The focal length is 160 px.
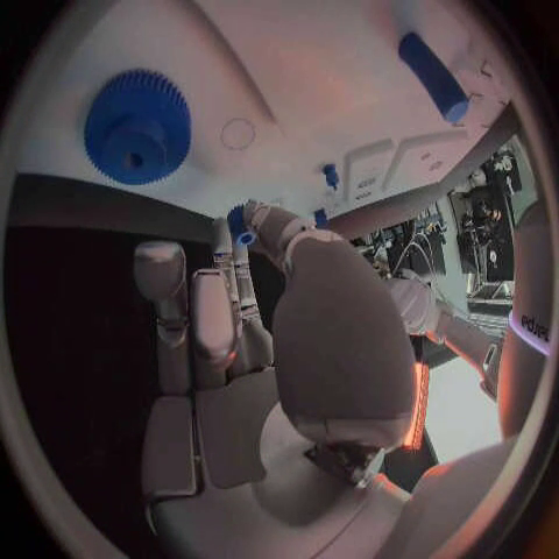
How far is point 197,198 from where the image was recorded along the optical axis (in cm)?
13.4

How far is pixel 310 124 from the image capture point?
88 mm

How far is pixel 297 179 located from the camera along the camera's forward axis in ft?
0.508

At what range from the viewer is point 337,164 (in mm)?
140

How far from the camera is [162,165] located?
0.065 metres

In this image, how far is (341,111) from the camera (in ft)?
0.255

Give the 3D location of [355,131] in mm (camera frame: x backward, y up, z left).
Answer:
(-97, 99, -67)

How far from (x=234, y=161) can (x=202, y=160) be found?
26 mm

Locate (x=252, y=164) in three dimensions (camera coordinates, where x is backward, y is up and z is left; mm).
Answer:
(-118, 78, 19)

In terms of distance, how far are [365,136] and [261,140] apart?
93mm

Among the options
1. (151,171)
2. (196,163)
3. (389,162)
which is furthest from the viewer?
(389,162)

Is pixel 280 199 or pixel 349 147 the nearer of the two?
pixel 349 147

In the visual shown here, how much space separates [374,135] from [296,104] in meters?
0.086

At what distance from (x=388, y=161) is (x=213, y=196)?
0.196 meters

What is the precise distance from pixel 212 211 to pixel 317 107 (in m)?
0.136

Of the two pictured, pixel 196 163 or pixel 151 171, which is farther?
pixel 196 163

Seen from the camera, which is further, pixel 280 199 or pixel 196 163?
pixel 280 199

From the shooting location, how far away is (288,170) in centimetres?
13.7

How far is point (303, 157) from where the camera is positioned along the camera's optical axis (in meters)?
0.123

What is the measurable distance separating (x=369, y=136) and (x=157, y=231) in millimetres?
249

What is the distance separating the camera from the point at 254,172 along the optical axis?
0.128 meters

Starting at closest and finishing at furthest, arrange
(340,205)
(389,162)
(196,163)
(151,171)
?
(151,171)
(196,163)
(389,162)
(340,205)

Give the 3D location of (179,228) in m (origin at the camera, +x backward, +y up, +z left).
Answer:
(-0.179, 0.054, 0.125)
